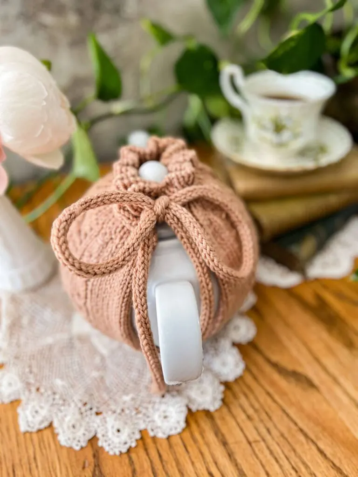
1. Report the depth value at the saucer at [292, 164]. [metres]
0.651 metres
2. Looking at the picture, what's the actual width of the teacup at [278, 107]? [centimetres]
8.6 centimetres
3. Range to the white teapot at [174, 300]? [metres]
0.449 metres
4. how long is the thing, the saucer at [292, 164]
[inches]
5.7 inches
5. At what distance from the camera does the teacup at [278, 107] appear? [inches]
24.7 inches
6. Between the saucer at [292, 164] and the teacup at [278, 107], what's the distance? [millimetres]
60 millimetres
